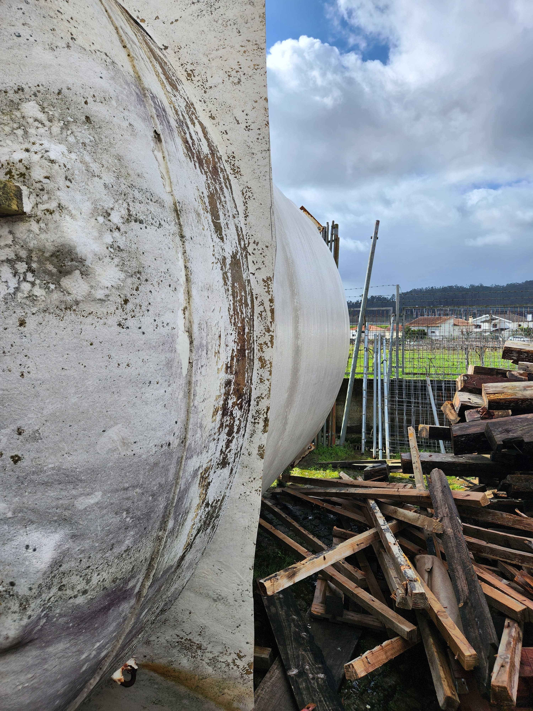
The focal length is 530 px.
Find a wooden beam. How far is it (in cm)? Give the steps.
Pixel: (463, 579)
Endpoints: (436, 468), (489, 688)
Size in the image = √((489 - 436)² + (688 - 468)²) = 226 px
True size ≈ 120.4 cm
Depth = focal length · true size / size in the image = 530 · 120.4 / 226 = 282.4 cm
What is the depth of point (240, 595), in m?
2.20
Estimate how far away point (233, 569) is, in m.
2.19
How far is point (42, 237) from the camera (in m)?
1.50
